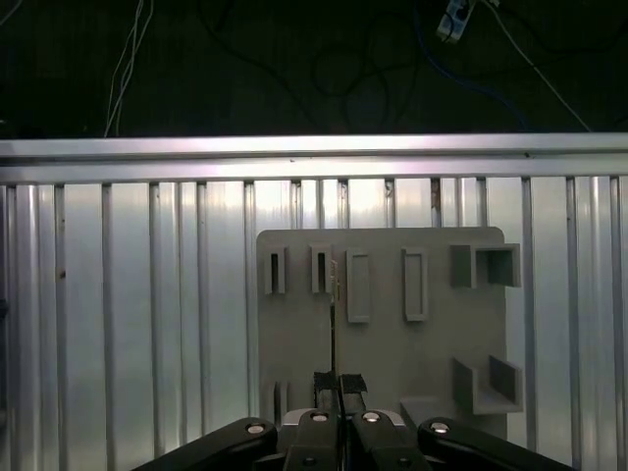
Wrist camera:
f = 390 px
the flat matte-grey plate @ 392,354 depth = 32.2 centimetres
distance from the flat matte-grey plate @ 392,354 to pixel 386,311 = 3.6 centimetres
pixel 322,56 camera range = 116.7 centimetres
